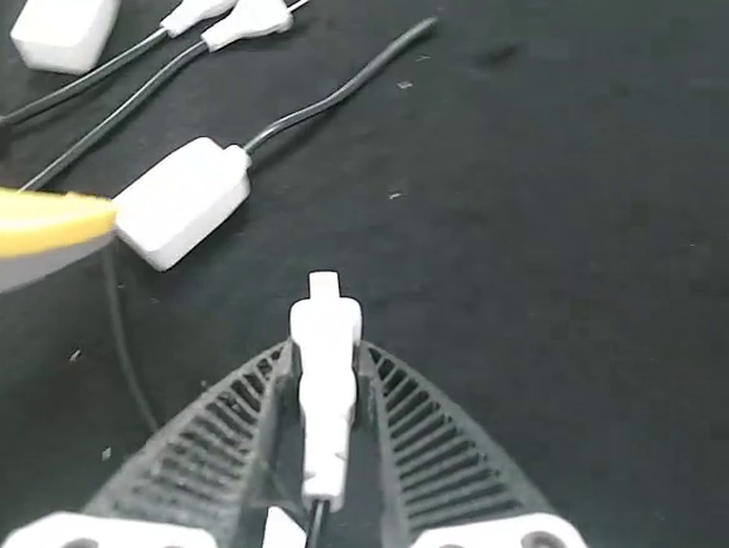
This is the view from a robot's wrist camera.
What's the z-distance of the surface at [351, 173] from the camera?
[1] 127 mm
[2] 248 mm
2
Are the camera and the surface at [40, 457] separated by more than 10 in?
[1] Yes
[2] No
2
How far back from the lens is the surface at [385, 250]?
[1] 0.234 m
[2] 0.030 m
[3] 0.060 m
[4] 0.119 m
1
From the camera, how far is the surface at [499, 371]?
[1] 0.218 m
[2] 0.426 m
1
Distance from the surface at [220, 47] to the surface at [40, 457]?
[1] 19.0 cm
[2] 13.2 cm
1
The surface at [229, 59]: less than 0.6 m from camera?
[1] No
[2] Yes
2
